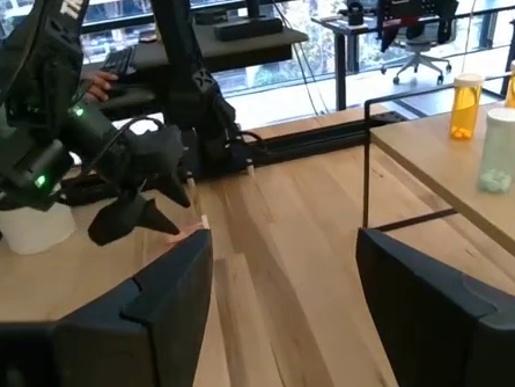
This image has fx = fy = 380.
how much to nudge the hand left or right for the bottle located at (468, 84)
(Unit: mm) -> 186 millimetres right
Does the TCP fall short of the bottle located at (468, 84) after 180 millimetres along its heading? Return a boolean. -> true
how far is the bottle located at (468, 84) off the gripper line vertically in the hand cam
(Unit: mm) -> 17 millimetres up
